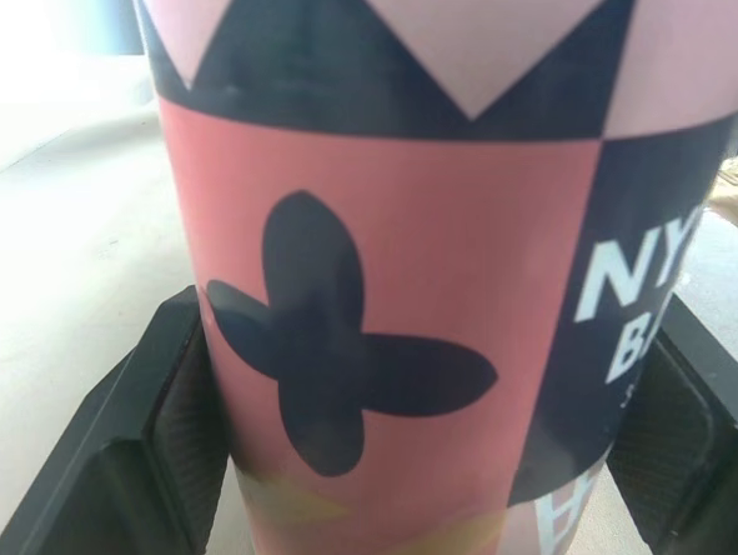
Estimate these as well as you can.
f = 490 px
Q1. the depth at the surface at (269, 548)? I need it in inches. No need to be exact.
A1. Its depth is about 3 inches.

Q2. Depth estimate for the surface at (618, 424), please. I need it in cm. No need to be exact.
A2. Roughly 7 centimeters from the viewpoint.

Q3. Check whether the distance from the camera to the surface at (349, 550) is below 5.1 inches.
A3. Yep

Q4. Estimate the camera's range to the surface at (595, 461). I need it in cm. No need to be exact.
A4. About 7 centimeters.

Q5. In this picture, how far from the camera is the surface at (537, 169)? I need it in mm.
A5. Maybe 44 millimeters.

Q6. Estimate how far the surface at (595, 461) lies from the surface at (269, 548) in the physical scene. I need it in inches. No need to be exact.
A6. roughly 2 inches

